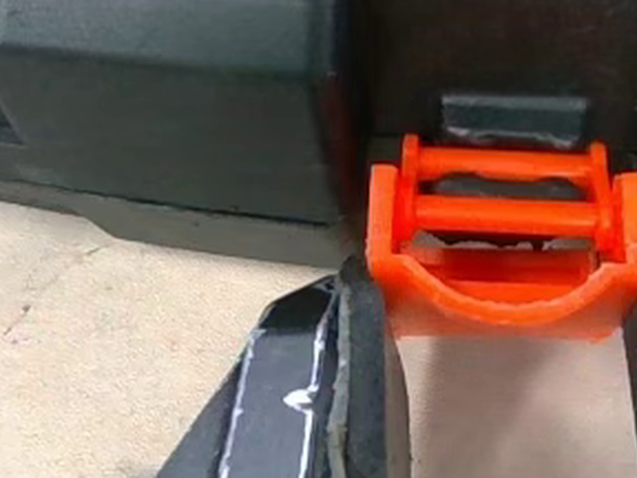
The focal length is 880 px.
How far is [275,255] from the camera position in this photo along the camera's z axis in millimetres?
111

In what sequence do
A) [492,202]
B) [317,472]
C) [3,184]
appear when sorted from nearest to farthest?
[317,472], [492,202], [3,184]

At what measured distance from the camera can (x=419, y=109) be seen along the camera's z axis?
0.290 ft

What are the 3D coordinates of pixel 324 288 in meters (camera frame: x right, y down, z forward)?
(0.001, 0.005, 0.085)

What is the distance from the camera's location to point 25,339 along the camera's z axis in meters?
0.123

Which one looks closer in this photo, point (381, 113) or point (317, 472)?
point (317, 472)

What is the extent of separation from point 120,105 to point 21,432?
54 mm

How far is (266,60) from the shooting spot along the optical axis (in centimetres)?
7.6

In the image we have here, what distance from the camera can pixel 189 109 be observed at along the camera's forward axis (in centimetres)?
8.3

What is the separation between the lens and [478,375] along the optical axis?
11.7 cm

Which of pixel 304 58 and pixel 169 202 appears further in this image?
pixel 169 202

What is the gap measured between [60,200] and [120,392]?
0.087 ft

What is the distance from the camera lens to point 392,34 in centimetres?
8.1

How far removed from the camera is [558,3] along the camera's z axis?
0.075m

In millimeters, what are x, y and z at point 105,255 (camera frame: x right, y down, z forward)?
(-30, 2, 128)

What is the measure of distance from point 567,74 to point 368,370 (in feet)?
0.112

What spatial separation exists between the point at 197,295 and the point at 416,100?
0.162ft

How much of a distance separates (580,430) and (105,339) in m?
0.064

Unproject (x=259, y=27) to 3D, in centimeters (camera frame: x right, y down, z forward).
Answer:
(-0.5, -1.8, 7.6)

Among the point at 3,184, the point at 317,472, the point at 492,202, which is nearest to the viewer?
the point at 317,472

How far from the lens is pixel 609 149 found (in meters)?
0.086

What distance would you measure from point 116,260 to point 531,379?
60 mm
